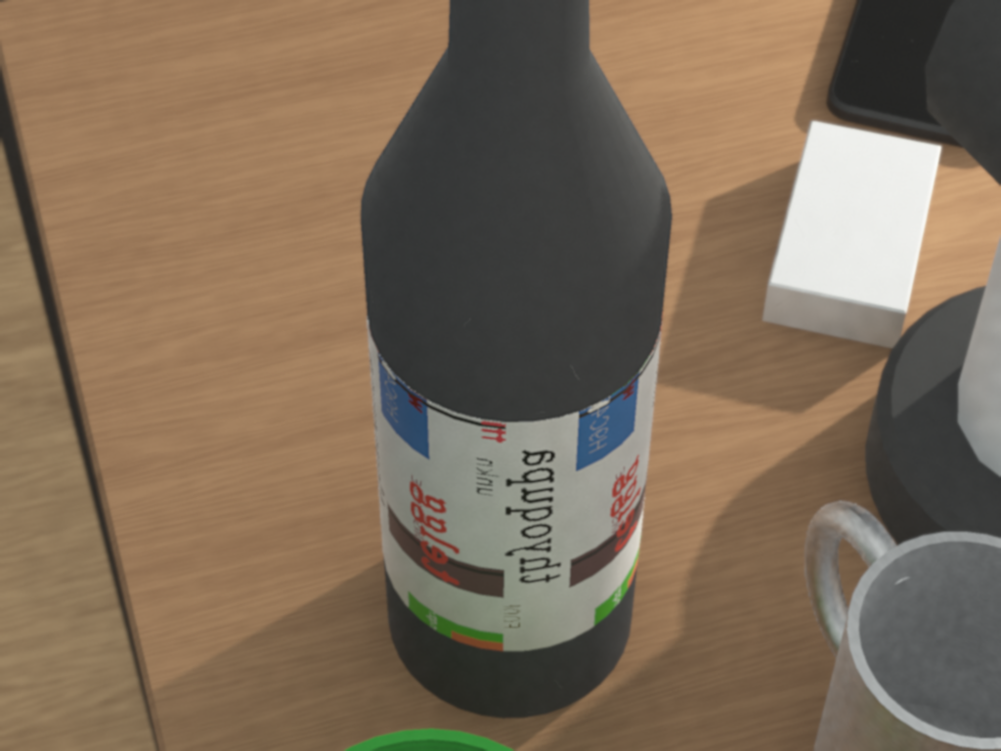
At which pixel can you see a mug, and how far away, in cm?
(907, 637), 62.0 cm

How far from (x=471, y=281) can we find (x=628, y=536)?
5.19 inches

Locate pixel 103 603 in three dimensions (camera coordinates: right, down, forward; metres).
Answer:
(-0.322, 0.185, 1.760)

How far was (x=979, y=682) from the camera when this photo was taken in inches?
24.86

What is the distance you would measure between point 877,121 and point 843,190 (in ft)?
0.178

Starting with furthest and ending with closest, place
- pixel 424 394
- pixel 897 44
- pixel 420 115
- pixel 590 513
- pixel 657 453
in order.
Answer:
1. pixel 897 44
2. pixel 657 453
3. pixel 590 513
4. pixel 424 394
5. pixel 420 115

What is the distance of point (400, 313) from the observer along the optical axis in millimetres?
520

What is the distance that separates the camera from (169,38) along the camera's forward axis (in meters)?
0.831

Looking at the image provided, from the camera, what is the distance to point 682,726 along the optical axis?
0.652m

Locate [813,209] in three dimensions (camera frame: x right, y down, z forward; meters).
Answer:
(0.108, -0.057, 0.751)

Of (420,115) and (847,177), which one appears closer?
(420,115)

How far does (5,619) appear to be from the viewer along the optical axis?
1751mm

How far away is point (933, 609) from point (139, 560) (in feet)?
0.813

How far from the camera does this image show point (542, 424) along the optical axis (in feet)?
1.759

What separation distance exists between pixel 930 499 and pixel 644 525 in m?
0.092

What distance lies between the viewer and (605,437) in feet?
1.812

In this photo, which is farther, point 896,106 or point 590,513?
point 896,106

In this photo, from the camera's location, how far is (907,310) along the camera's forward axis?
0.751 meters
